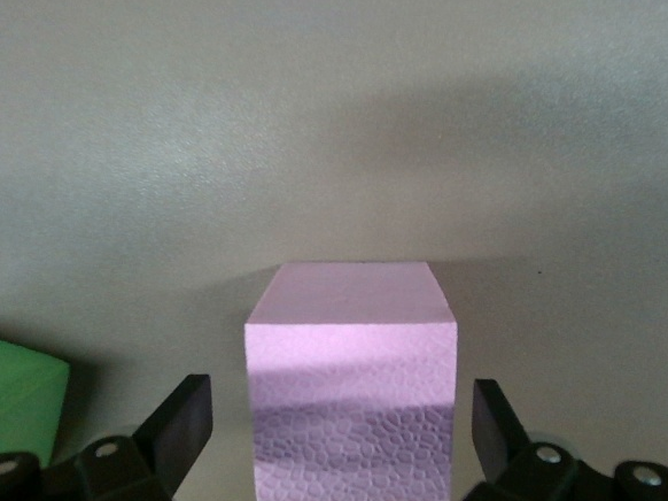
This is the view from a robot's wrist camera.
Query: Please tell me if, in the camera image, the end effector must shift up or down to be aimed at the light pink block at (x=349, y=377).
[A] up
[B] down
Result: A
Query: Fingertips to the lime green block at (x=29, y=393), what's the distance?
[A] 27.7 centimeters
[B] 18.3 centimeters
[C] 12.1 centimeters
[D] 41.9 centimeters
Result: C
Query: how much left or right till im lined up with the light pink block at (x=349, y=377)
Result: 0.4 centimeters right
